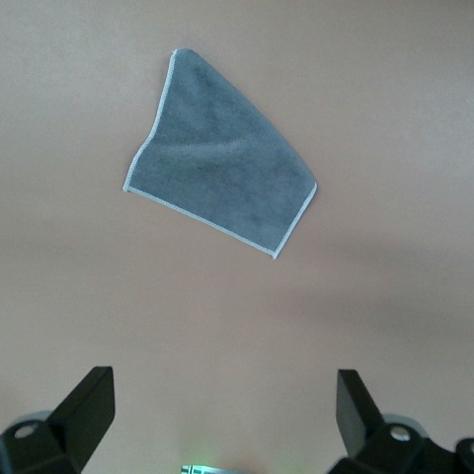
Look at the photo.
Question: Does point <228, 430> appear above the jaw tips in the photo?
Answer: no

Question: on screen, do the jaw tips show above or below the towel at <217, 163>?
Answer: below

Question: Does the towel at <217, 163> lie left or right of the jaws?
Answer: left

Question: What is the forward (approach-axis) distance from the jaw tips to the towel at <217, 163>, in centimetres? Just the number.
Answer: 38

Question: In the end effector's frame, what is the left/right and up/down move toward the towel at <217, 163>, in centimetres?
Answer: 4 to the left, then 12 up

